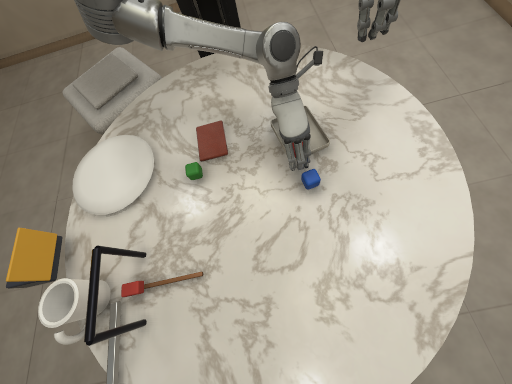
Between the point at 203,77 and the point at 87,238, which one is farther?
the point at 203,77

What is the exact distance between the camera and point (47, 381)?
1.218 m

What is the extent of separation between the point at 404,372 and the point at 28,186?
2.554 m

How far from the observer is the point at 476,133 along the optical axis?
1.331 meters

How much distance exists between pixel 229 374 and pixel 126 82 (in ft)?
4.573

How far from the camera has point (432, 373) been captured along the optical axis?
3.207ft

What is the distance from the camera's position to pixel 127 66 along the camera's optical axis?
122.6 centimetres

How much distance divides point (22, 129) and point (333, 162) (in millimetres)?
2835

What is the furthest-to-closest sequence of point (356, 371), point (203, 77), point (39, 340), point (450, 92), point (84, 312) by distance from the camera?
point (450, 92) > point (39, 340) > point (203, 77) > point (84, 312) > point (356, 371)

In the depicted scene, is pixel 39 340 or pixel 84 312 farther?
pixel 39 340

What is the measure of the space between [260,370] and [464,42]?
2399 mm

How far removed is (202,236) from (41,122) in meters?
2.471

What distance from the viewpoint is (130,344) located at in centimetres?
50.5

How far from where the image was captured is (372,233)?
508mm

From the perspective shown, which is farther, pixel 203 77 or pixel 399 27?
pixel 399 27

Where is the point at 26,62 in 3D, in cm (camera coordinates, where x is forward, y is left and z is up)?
(240.6, 256.2, 144.6)

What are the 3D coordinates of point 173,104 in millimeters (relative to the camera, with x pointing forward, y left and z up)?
(756, 290, 307)

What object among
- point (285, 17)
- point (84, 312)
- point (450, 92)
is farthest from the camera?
point (285, 17)

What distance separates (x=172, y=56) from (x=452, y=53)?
2.288 meters

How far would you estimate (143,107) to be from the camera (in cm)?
77.5

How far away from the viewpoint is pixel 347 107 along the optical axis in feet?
2.100

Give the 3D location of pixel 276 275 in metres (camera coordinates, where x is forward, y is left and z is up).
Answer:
(0.508, -0.048, -0.197)

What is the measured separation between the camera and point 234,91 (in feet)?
2.405
